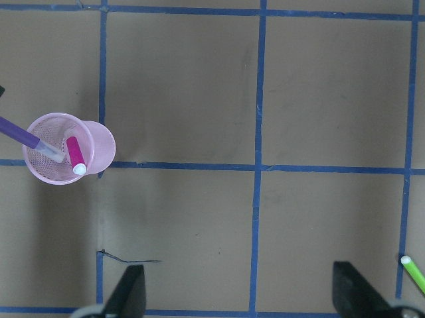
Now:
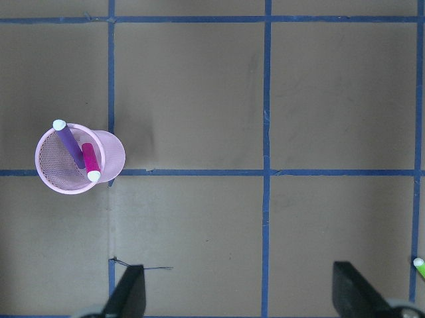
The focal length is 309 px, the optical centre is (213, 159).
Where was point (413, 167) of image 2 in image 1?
[403, 166]
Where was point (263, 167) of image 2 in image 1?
[255, 162]
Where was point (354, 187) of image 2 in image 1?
[344, 184]
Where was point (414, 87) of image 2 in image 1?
[406, 85]
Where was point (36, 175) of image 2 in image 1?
[23, 165]
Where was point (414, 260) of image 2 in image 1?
[402, 258]
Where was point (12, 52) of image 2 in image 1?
[2, 39]
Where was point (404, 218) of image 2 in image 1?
[393, 217]
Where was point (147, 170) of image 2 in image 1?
[137, 163]
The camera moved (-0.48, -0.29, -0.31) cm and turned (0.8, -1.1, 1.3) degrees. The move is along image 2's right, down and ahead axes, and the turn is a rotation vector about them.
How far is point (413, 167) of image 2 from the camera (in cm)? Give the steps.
Same point in image 1: (403, 166)
Lens distortion: small
Corrected for the turn = (403, 166) rotated by (-0.8, 1.1, -1.3) degrees = (411, 166)
Parallax in x = 411 - 413 = -2 px, too small to triangulate
Depth by eye: about 48.6 cm
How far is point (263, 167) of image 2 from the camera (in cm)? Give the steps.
Same point in image 1: (255, 162)
Lens distortion: small
Corrected for the turn = (255, 162) rotated by (-0.8, 1.1, -1.3) degrees = (261, 165)
Parallax in x = 261 - 263 = -2 px, too small to triangulate
Depth by eye: about 48.9 cm
